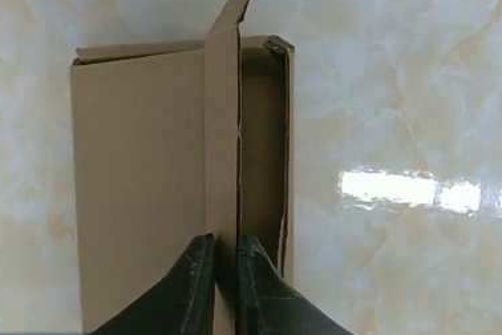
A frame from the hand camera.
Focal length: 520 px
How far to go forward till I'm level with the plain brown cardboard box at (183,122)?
0.048 metres
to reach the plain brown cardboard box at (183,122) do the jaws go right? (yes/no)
no
